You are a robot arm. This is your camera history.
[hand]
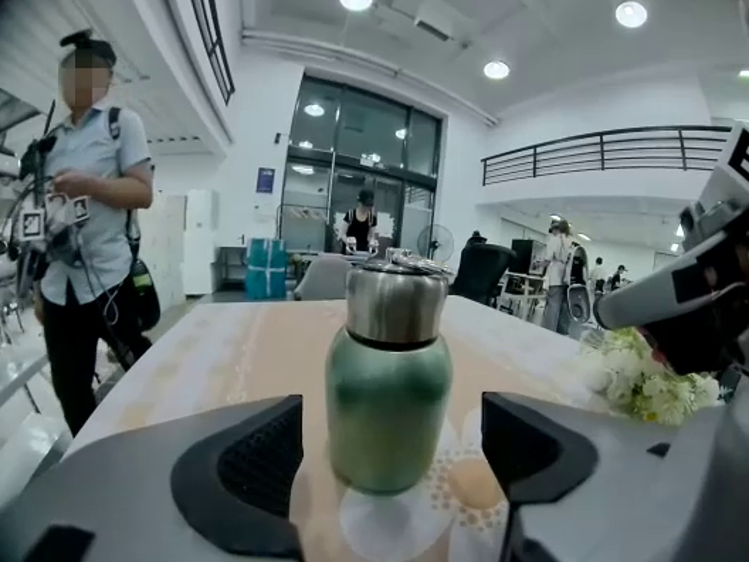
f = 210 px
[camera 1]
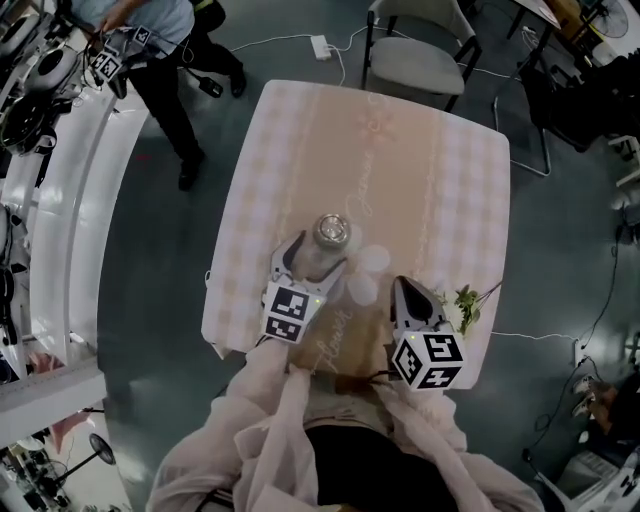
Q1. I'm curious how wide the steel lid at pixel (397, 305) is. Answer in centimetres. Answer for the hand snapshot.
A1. About 4.4 centimetres.

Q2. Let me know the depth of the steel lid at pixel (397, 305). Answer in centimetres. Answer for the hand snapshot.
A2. Looks like 9.0 centimetres.

